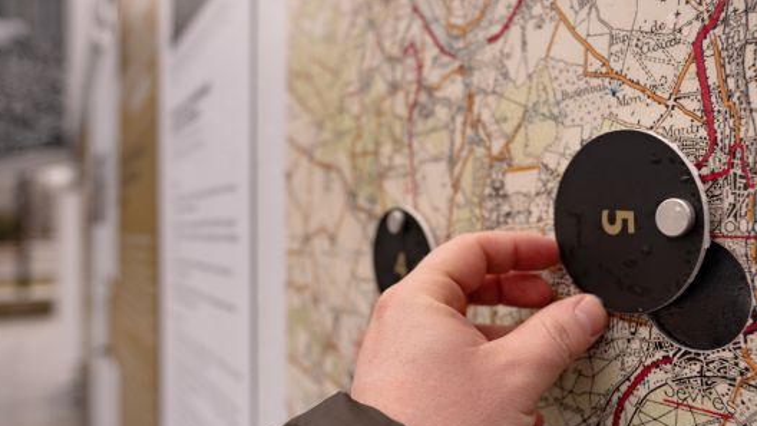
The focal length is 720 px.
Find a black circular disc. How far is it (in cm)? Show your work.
Location: (627, 221)
Endpoints: (618, 131), (638, 313)
Apparent size = √((638 − 618)² + (313 − 131)²) = 183 px
Physical size ≈ 8.0 cm
Depth = focal length × physical size ÷ apparent size = 720 × 8.0 ÷ 183 = 31.5 cm
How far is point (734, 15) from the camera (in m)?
0.274
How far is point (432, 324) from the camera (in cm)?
32.3
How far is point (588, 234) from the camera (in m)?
0.329
